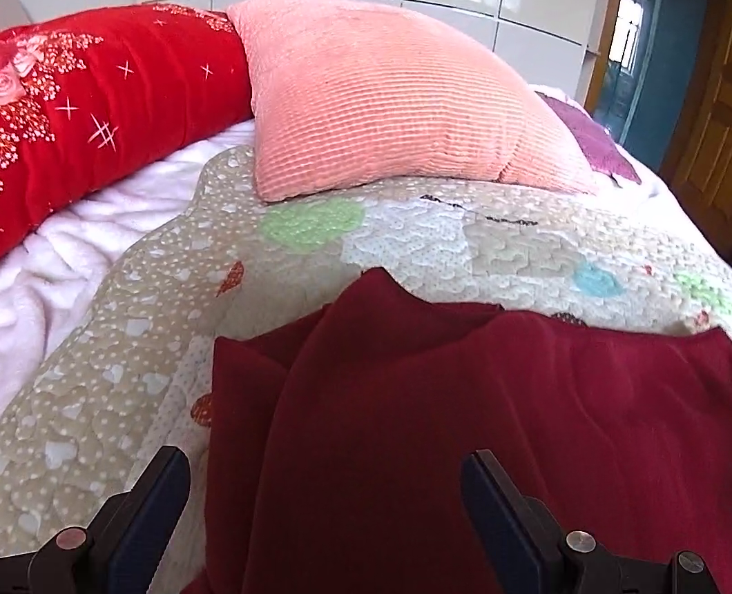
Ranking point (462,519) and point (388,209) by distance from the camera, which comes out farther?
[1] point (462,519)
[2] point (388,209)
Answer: 2
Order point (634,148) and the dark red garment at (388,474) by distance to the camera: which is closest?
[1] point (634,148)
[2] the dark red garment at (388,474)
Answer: 2
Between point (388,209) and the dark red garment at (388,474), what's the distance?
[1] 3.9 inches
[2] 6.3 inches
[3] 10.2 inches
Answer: 3
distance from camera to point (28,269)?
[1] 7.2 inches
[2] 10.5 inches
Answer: 2
